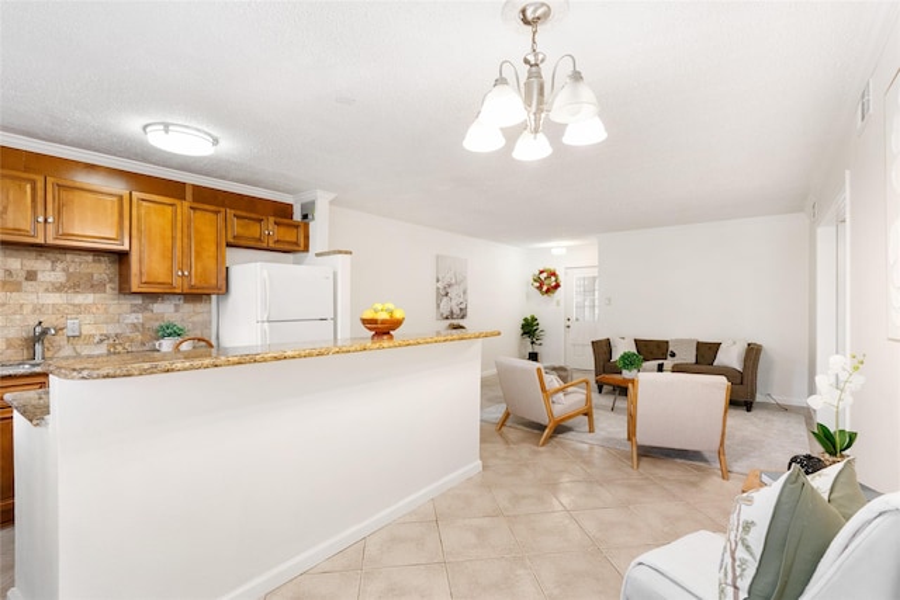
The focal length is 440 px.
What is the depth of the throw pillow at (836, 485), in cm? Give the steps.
Opposite edges: (823, 468), (849, 520)
Physical size ≈ 15.4 cm
Size in pixels = √((849 − 823)² + (520 − 468)²) = 58 px
Distance = focal length × physical size / size in pixels = 440 × 15.4 / 58 = 116.8 cm
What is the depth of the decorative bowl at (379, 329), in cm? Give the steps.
Opposite edges: (360, 322), (403, 322)
Physical size ≈ 27.4 cm
Size in pixels = 403 − 360 = 43 px
Distance = focal length × physical size / size in pixels = 440 × 27.4 / 43 = 280.4 cm
